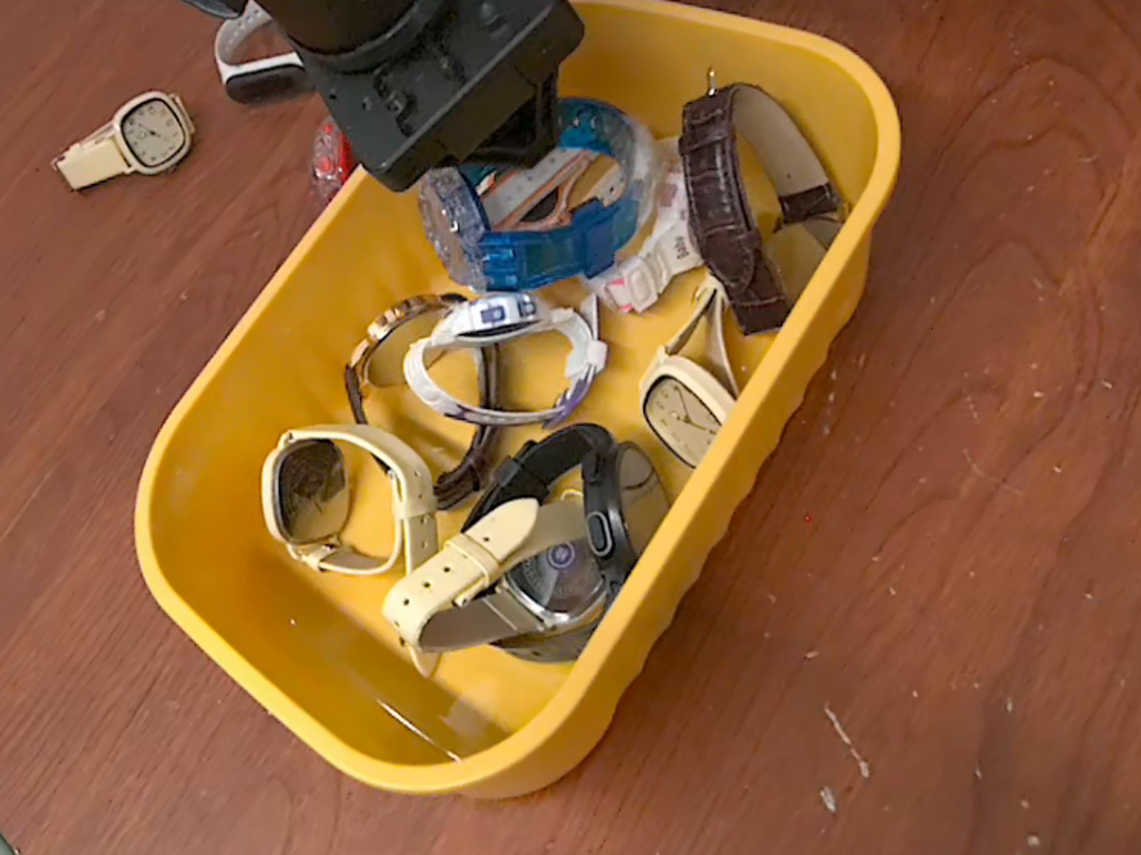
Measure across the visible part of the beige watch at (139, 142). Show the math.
Real span ≈ 6.5 cm
Endpoints: (81, 189), (183, 108)
Span in pixels = √((183 − 81)² + (189 − 108)²) = 130 px
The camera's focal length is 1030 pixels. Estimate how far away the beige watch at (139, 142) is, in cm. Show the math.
Depth = focal length × real span / span in pixels = 1030 × 6.5 / 130 = 51.5 cm
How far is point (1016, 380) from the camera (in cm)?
30.9
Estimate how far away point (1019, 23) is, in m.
0.37
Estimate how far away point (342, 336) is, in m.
0.37
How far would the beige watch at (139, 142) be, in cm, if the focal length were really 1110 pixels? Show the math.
Depth = focal length × real span / span in pixels = 1110 × 6.5 / 130 = 55.5 cm
